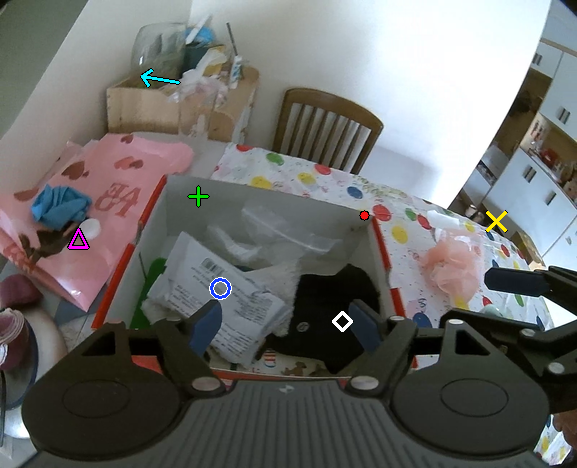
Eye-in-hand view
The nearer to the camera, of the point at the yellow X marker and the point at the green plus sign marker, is the point at the green plus sign marker.
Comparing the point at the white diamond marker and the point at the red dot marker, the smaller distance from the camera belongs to the point at the white diamond marker.
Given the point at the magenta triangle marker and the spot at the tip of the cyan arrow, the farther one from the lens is the spot at the tip of the cyan arrow.
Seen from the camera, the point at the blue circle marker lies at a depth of 24.8 cm.
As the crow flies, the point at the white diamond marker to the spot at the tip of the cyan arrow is 66.0 cm.
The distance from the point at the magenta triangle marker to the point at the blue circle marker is 24.2 cm.
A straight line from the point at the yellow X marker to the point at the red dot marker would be 269.4 cm long.
